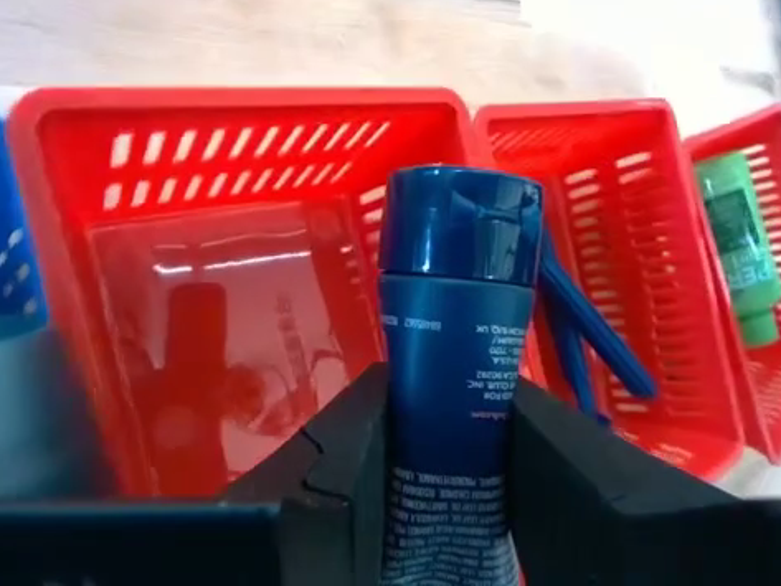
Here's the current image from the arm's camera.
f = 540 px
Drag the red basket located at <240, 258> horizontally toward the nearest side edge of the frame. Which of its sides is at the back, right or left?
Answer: right
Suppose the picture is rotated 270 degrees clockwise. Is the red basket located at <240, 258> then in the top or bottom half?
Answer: bottom
